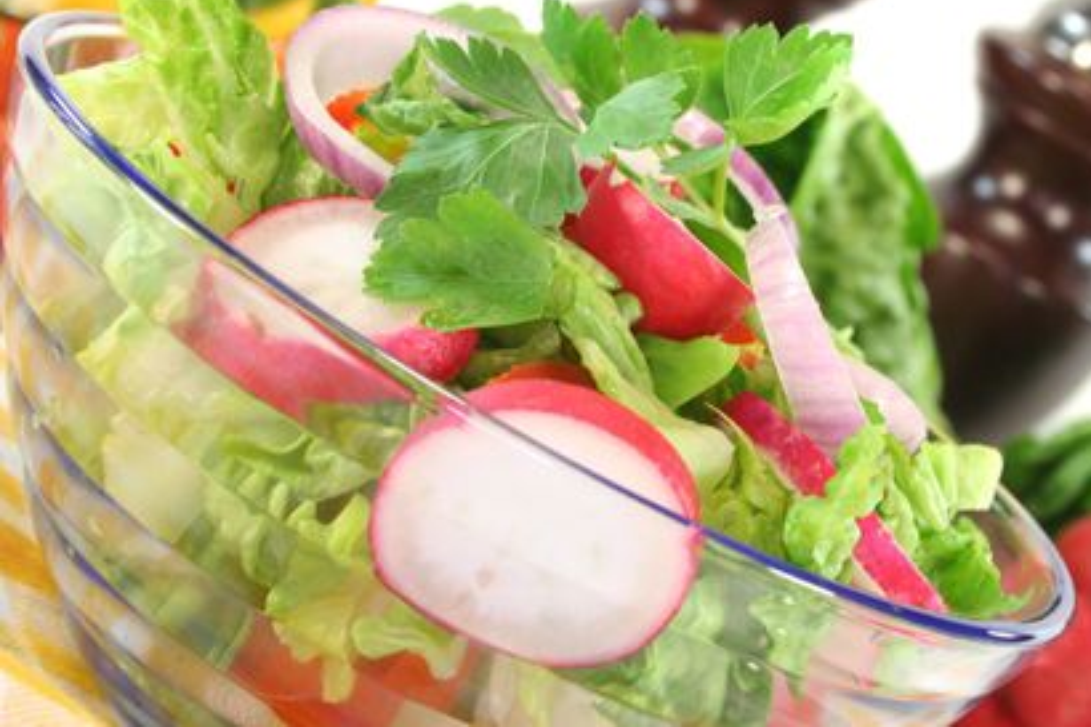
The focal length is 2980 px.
The lettuce leaf at column 192, row 70 has a depth from the camera of 40.5 centimeters.
